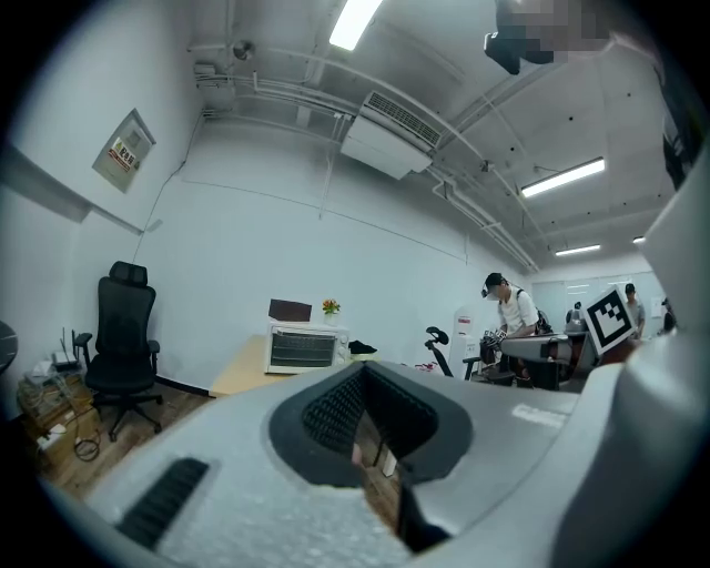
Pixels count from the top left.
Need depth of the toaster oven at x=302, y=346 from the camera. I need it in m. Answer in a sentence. The camera sees the toaster oven at x=302, y=346 at a depth of 0.8 m.
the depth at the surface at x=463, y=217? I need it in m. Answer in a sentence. In camera coordinates, the surface at x=463, y=217 has a depth of 2.8 m.
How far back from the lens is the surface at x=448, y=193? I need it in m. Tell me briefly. The camera depth at the surface at x=448, y=193 is 2.1 m.
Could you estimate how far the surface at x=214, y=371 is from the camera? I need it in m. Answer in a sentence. Seen from the camera, the surface at x=214, y=371 lies at a depth of 1.2 m.
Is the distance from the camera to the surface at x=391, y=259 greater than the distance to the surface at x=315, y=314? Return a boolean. true
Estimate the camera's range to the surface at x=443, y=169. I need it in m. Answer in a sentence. From where the picture was taken, the surface at x=443, y=169 is about 1.8 m away.
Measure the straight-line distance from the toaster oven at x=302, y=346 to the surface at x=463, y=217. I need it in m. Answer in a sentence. Measured in 3D, the distance from the toaster oven at x=302, y=346 to the surface at x=463, y=217 is 3.4 m.
